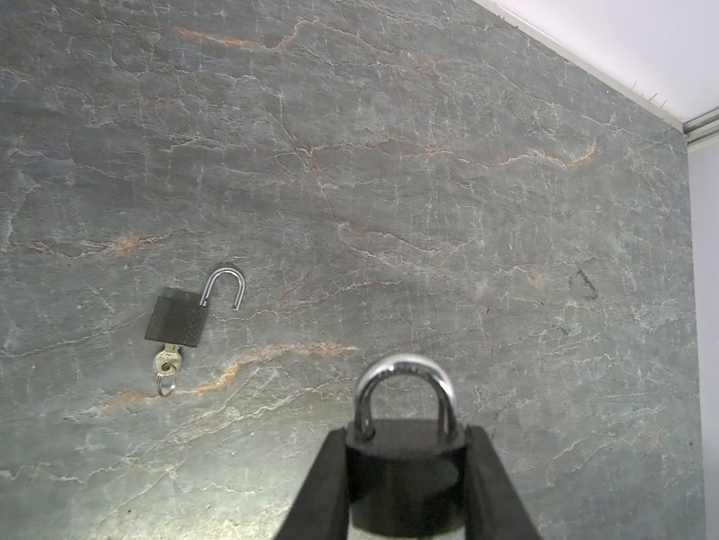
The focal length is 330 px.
For this image, determine the depth of the grey marbled table at (431, 173). Roughly is fine. -> 34 centimetres from the camera.
From where this photo was taken, how far away is the small square black padlock at (176, 322)? Roughly is fine. -> Maybe 25 centimetres.
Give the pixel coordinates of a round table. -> The camera can't see the round table from here.
How far is the spot at (348, 237) from where the picture was taken? Roughly is fine. -> Its depth is about 31 centimetres.
